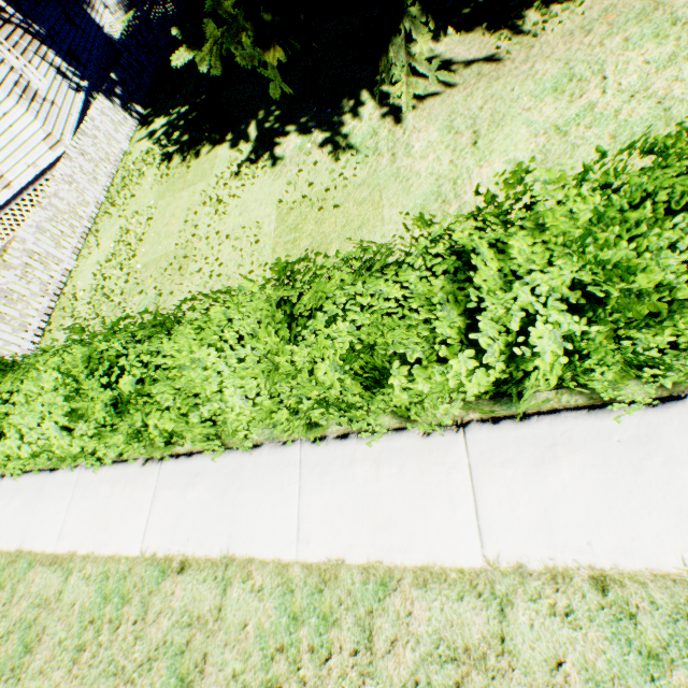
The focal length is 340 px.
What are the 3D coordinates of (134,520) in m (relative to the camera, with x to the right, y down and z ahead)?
(-2.73, 2.31, 4.48)

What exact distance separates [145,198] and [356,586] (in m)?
10.1

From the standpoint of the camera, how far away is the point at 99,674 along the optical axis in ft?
12.4

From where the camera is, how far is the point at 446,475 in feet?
10.3

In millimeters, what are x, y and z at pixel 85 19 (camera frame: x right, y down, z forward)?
(-13845, -17357, 18422)

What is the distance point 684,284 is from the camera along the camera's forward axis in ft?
5.07

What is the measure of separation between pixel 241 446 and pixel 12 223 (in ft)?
48.9

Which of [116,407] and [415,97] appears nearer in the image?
[116,407]

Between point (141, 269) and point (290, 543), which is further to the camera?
point (141, 269)

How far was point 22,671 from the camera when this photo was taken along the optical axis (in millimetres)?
4219

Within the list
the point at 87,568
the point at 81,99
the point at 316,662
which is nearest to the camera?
the point at 316,662

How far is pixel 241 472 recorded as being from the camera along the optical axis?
4105 millimetres

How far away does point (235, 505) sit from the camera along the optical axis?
395 cm

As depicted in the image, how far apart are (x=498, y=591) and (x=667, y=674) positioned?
3.21ft

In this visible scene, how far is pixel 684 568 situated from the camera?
230 cm

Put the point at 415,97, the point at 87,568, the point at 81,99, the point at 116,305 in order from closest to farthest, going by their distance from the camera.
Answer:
the point at 87,568
the point at 415,97
the point at 116,305
the point at 81,99

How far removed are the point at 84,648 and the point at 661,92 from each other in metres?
9.29

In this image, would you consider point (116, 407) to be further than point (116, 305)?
No

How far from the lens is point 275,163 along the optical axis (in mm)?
7027

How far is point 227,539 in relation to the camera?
12.5 ft

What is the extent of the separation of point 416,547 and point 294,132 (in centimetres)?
773

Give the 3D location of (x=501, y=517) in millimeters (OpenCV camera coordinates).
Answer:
(1302, 1435, 2844)

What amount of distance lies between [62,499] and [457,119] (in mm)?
8385
